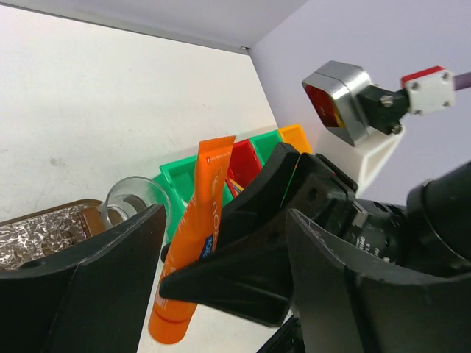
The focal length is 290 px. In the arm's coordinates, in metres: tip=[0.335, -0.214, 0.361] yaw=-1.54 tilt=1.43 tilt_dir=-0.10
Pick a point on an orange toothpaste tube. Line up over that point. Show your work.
Orange toothpaste tube: at (195, 238)
Spot straight below the gripper: (51, 281)
Offset right in the picture ≈ 0.006 m
Offset up in the picture ≈ -0.006 m (as if seen from straight overhead; perspective puts the point's pixel above the landing spot)
Picture right, in the arm's axes = (cos(yaw), sin(yaw)) = (cos(-1.54), sin(-1.54)) = (0.031, -1.000)
Picture up, in the arm's axes = (-sin(yaw), cos(yaw)) = (1.000, 0.031)
Move = offset right × picture right + offset up × picture up = 0.006 × (0.031, -1.000) + (-0.006) × (1.000, 0.031) = (-0.006, -0.006) m
New position = tip + move = (0.335, -0.214) + (-0.006, -0.006) = (0.329, -0.220) m
Distance to move = √((-0.006)² + (-0.006)²) = 0.008 m
Lined up already (within 0.02 m)? 0.008 < 0.02, so yes
